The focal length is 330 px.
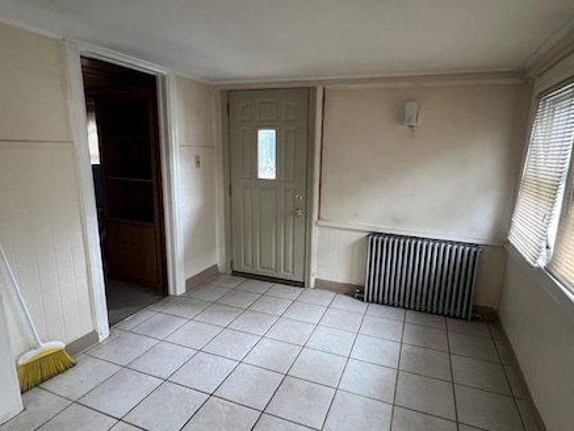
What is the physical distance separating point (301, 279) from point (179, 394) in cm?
184

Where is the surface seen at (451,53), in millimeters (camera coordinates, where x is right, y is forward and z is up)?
(1124, 2198, 1102)

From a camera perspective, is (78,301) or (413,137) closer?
(78,301)

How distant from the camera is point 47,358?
2126 mm

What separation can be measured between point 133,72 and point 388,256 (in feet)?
9.60

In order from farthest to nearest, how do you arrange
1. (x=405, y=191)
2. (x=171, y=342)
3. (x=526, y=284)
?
(x=405, y=191), (x=171, y=342), (x=526, y=284)

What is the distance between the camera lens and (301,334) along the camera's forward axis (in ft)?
8.77

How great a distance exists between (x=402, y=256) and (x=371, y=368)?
45.1 inches

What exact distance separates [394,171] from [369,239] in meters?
0.69

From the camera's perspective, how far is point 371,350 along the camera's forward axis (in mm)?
2463

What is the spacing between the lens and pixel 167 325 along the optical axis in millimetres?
2805

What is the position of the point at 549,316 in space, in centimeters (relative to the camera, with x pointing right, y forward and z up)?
(145, 174, -55)

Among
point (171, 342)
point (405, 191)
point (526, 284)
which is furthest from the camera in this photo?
point (405, 191)

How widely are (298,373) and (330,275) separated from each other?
4.68ft

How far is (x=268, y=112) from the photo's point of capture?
341cm

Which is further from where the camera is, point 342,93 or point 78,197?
point 342,93

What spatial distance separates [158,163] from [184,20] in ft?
5.31

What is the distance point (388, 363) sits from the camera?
231 centimetres

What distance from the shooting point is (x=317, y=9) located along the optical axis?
1585 millimetres

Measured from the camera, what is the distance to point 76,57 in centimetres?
219

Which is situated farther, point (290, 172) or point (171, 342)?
point (290, 172)

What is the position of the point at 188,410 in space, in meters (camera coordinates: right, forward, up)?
(-0.55, 1.88, -1.11)

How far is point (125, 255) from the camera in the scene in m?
3.63
